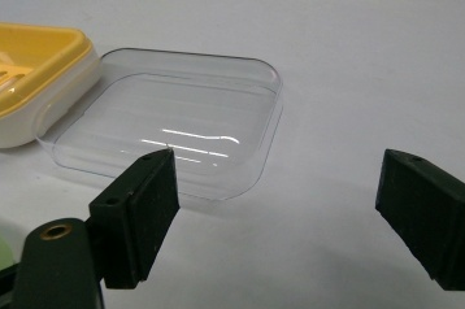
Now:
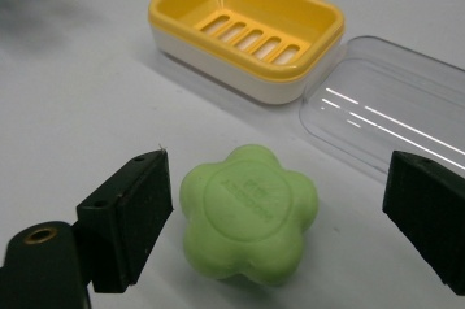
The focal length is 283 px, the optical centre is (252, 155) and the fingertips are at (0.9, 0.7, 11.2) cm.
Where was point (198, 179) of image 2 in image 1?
out of view
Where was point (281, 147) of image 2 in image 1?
[18, 191]
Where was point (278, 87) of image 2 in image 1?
out of view
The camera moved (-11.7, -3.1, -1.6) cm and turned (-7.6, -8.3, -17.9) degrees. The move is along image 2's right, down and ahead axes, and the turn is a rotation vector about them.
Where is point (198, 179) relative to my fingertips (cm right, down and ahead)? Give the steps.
Match in image 1: out of view, so can't triangulate
Depth ≈ 12.5 cm
Right of the camera = (x - centre x) · depth / focal length = (198 - 252) · 12.5 / 283 = -2.4 cm
Down from the camera = (y - centre y) · depth / focal length = (179 - 155) · 12.5 / 283 = 1.1 cm
From the fingertips = (right, down, depth) - fingertips = (-2.4, 1.1, 12.5) - (0.9, 0.7, 11.2) = (-3.3, 0.4, 1.3) cm
Would the fingertips close on that exact spot? maybe
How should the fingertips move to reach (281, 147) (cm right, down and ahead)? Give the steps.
Match in image 1: (18, 191)
Lens distortion: small
Without the rotation = (18, 191) rotated by (7.6, 8.3, 17.9) degrees = (84, 91)
Shift in x = 84 - 281 = -197 px
Pixels from centre = 84 - 252 = -168 px
Depth = (focal length · move right - pixels from centre · move ahead) / shift = (283 · (-11.7) - (-168) · (-1.6)) / (-197) = (-3311.1 - 268.8) / (-197) = -3579.9 / (-197) = 18.2 cm
Right of the camera = (x - centre x) · depth / focal length = (281 - 252) · 18.2 / 283 = 1.9 cm
Down from the camera = (y - centre y) · depth / focal length = (147 - 155) · 18.2 / 283 = -0.5 cm
From the fingertips = (right, down, depth) - fingertips = (1.9, -0.5, 18.2) - (0.9, 0.7, 11.2) = (1.0, -1.2, 7.0) cm
Would the fingertips close on that exact spot? no
